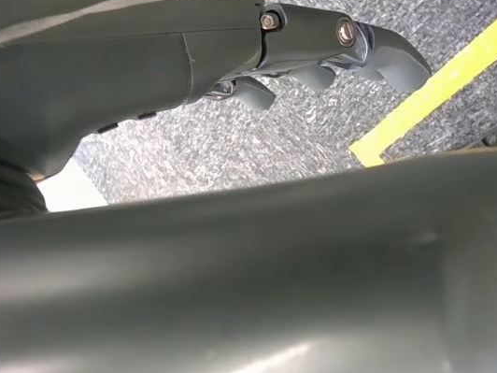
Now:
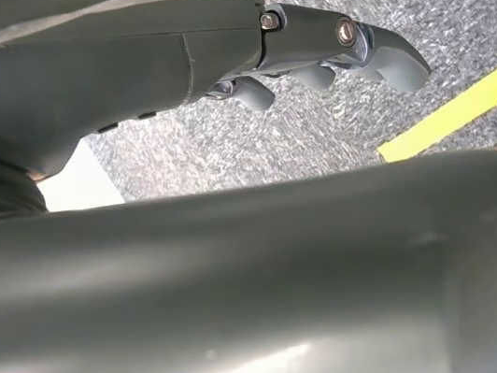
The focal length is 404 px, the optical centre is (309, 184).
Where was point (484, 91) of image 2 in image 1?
[436, 86]
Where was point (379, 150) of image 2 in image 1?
[351, 149]
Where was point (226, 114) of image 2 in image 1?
[209, 127]
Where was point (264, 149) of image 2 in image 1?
[247, 157]
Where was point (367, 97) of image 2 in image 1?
[335, 100]
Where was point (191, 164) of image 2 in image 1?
[181, 179]
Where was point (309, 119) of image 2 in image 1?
[285, 125]
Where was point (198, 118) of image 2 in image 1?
[183, 133]
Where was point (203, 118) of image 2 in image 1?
[188, 133]
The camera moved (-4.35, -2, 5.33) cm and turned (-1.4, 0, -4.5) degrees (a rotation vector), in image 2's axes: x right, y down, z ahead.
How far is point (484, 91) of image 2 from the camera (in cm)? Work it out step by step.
Same point in image 1: (436, 86)
Lens distortion: small
Without the rotation = (436, 86) rotated by (1.4, 0, 4.5) degrees = (444, 86)
Shift in x = 444 - 484 = -40 px
Pixels from centre = 444 - 309 = 135 px
Depth = (focal length * move right - pixels from centre * move ahead) / shift = (404 * (-4.35) - 135 * 5.33) / (-40) = (-1757.4 - 719.55) / (-40) = -2476.95 / (-40) = 61.9 cm
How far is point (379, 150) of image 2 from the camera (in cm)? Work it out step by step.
Same point in image 1: (351, 149)
Lens distortion: small
Without the rotation = (351, 149) rotated by (1.4, 0, 4.5) degrees = (354, 142)
Shift in x = 354 - 379 = -25 px
Pixels from centre = 354 - 309 = 45 px
Depth = (focal length * move right - pixels from centre * move ahead) / shift = (404 * (-4.35) - 45 * 5.33) / (-25) = (-1757.4 - 239.85) / (-25) = -1997.25 / (-25) = 79.9 cm
